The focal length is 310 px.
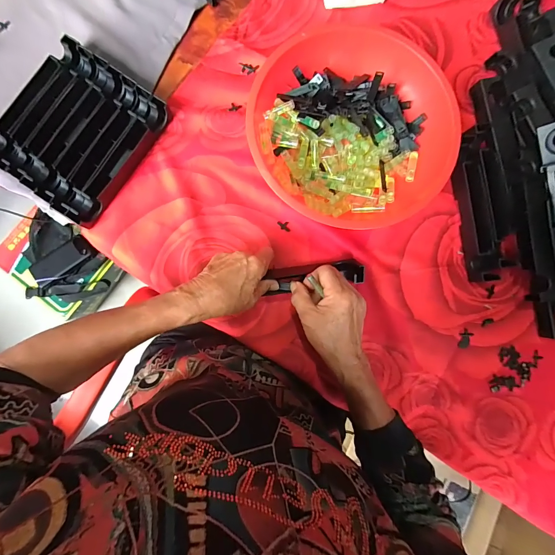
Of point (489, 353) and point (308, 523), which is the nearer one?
point (308, 523)

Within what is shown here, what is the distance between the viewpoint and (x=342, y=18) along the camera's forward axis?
45.2 centimetres

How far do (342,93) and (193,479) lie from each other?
452mm

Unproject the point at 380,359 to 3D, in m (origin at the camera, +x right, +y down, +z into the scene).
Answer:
(0.138, 0.110, 0.441)

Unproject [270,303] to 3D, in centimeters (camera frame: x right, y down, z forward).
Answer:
(-1.2, 3.4, 42.1)

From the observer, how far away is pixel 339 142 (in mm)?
420

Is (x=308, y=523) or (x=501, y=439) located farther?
(x=501, y=439)

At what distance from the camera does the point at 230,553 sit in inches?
6.65

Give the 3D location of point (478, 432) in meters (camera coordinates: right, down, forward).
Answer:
(0.271, 0.210, 0.455)

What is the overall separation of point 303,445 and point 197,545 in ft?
0.424

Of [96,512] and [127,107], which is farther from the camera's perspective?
[127,107]

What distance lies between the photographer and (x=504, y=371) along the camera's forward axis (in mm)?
466

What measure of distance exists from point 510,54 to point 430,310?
1.244ft

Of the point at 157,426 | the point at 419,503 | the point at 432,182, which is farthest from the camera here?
the point at 432,182

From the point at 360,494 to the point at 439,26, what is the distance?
611 millimetres

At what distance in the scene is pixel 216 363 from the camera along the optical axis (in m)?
0.373

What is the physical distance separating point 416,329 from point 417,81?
0.323 meters

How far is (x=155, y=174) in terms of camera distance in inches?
16.23

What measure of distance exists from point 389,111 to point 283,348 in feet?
1.113

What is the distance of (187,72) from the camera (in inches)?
16.69

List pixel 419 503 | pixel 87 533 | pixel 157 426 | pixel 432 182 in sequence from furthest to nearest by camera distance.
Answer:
pixel 432 182, pixel 419 503, pixel 157 426, pixel 87 533

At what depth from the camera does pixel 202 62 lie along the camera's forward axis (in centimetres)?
42.5

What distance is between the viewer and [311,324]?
34.4 centimetres
